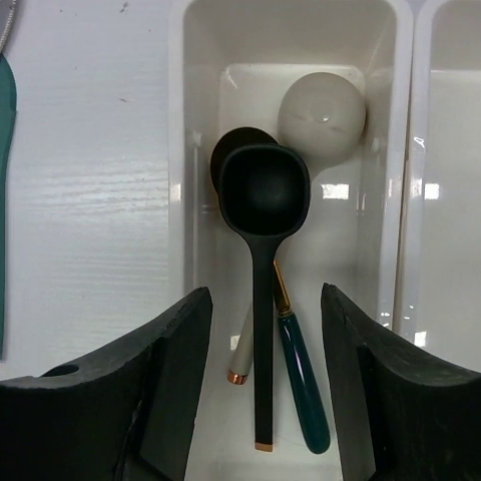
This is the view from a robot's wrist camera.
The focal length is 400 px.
Q1. From the camera's view, which side of the teal-patterned handle at (2, 80) faces away from the teal handle at (310, 408), left or right, so a sideways reach there won't hit the teal handle at (310, 408)?
A) right
B) left
A1. B) left

Q2. When passing the teal handle at (310, 408) over to the teal-patterned handle at (2, 80), does the object travel leftward in the photo?
A) yes
B) no
A2. A) yes

